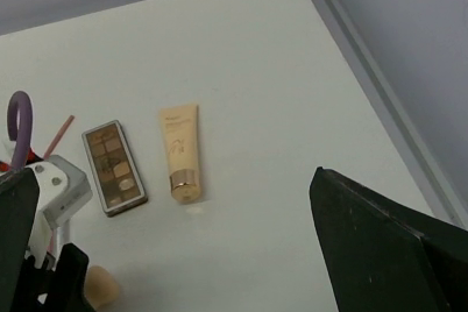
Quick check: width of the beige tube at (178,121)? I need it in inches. Around 1.4 in.
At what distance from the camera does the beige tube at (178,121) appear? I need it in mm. Around 573 mm.
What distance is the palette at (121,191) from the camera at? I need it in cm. Around 53.2 cm.
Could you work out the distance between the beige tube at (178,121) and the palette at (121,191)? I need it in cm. Around 11.2 cm.
